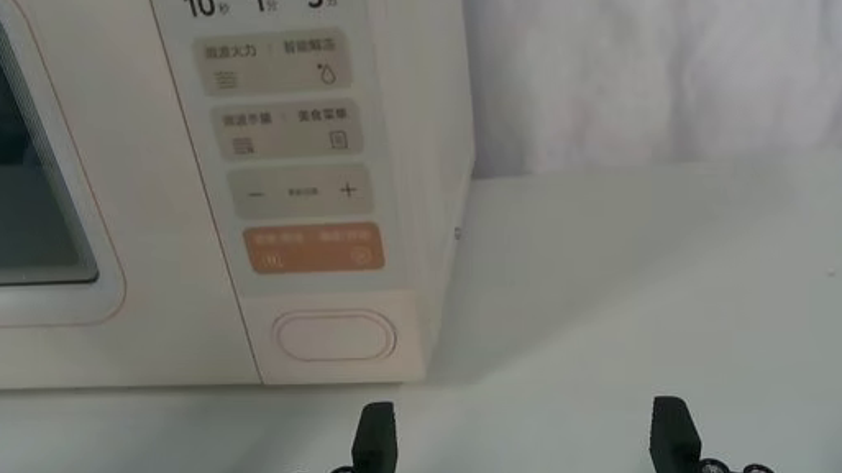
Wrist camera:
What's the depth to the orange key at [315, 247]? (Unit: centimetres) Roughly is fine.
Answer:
27 cm
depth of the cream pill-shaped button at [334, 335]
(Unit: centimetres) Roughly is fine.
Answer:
29 cm
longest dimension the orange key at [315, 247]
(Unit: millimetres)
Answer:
57 mm
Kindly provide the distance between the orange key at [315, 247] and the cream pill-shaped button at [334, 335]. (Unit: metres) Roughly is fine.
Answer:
0.05 m
